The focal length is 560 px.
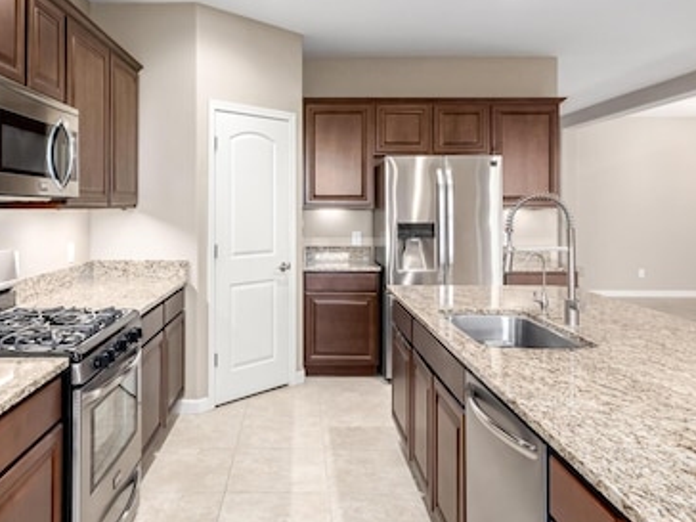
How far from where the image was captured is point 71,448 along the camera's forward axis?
1.79m

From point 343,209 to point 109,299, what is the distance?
2627 millimetres

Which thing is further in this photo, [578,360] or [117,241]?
[117,241]

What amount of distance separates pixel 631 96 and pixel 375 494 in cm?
597

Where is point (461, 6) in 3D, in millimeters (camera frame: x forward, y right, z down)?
(3856, 772, -1762)

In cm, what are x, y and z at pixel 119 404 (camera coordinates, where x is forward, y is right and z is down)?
(218, -90, 56)

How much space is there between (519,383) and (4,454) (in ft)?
4.35

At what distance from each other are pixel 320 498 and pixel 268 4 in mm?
3001

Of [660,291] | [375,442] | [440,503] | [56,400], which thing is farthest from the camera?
[660,291]

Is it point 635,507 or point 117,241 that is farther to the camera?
point 117,241

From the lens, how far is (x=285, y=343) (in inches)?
171

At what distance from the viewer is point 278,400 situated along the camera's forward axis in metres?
4.08

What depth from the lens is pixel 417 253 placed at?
4.56m

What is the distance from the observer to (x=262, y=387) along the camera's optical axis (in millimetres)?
4175

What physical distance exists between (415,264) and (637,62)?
303 centimetres

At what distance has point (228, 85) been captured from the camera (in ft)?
12.4

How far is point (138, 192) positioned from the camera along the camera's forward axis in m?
3.65

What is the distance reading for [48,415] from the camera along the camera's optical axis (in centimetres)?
166

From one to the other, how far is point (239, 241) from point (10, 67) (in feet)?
7.06

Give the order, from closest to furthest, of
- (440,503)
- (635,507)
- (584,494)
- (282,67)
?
(635,507) → (584,494) → (440,503) → (282,67)

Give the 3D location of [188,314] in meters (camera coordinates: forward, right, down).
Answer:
(3.70, -1.07, 0.35)

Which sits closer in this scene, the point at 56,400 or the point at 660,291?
the point at 56,400

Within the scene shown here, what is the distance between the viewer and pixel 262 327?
4.15 metres
